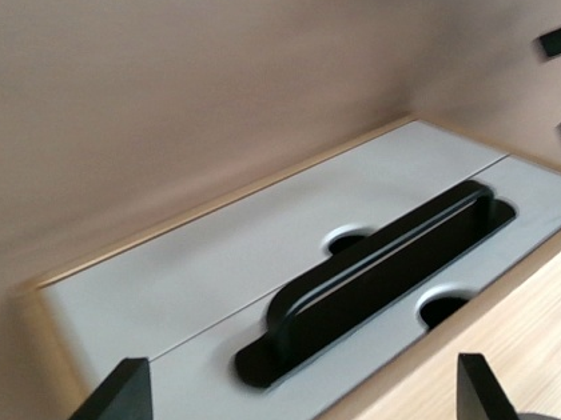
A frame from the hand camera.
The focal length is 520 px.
> Find the distance between the handle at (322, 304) and the camera. I need it in inches.
I'd estimate 10.8 in.
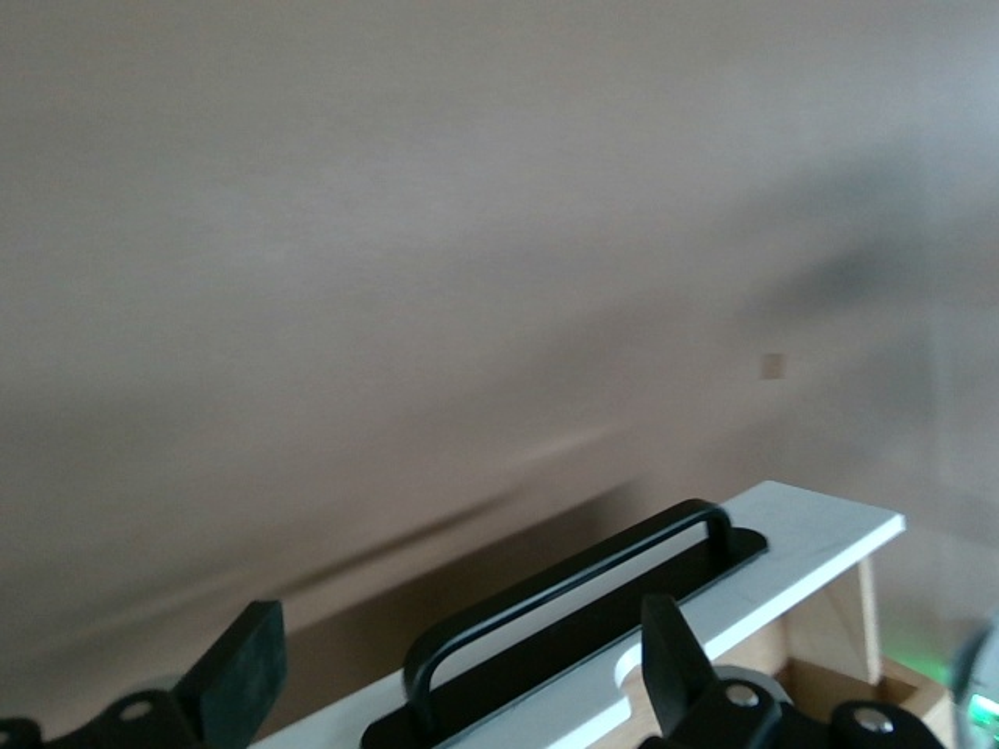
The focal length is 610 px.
> Find the distance between the handle and the camera. I need it in inches.
I'd estimate 9.0 in.
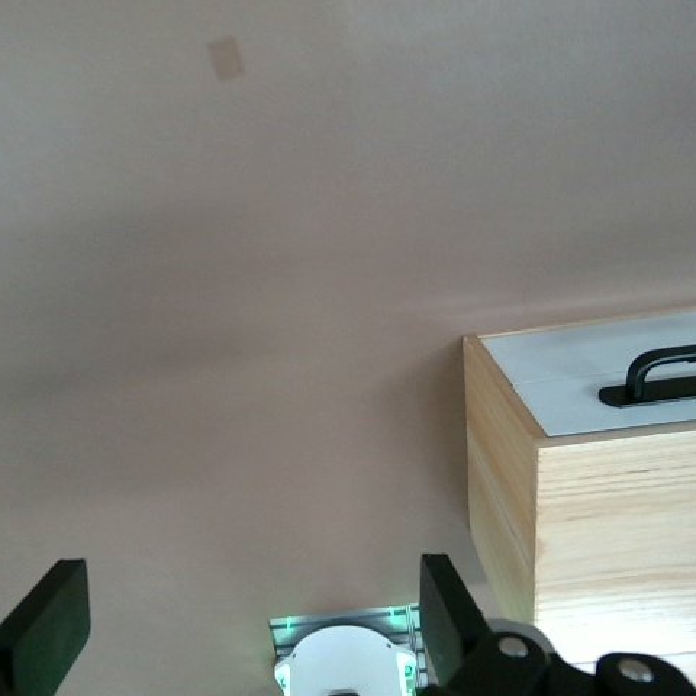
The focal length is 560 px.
> Find the distance between the box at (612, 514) and the camera. I need it in inches.
I'd estimate 15.3 in.
